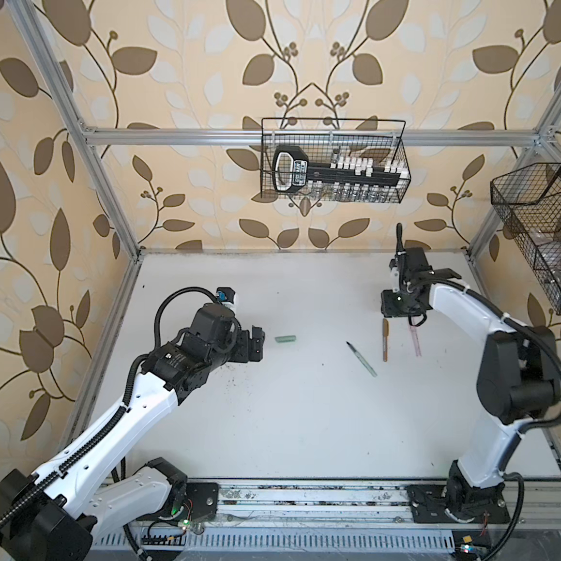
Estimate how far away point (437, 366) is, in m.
0.961
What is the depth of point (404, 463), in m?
0.807
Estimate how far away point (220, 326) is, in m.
0.584
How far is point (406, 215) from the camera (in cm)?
114.2
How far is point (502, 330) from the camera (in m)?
0.527
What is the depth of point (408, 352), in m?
0.982
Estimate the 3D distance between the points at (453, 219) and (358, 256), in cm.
32.5
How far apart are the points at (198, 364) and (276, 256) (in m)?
0.721
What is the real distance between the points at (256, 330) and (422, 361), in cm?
51.8
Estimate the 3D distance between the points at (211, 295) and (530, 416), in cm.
56.4
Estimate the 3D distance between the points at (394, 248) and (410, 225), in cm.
10.2
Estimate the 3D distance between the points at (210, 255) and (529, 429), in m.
0.980
